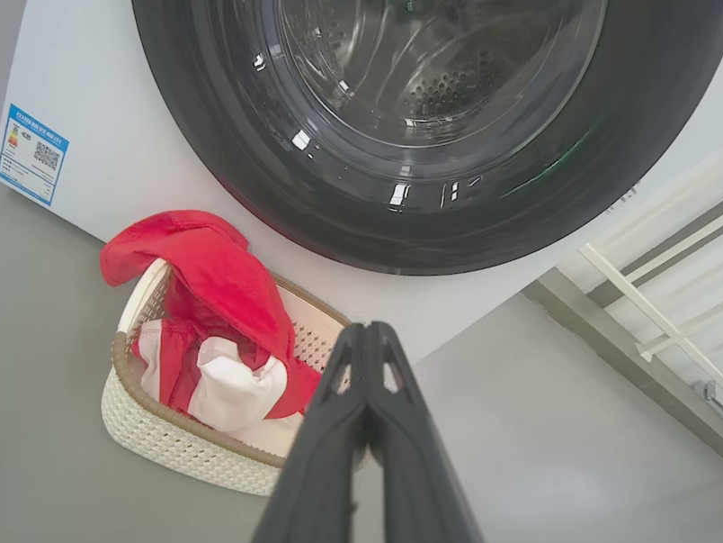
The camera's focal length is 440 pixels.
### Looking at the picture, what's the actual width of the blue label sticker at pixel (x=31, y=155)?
7.2cm

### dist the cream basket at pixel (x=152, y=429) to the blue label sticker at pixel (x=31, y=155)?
36.1cm

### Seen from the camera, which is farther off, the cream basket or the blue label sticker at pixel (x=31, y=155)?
the blue label sticker

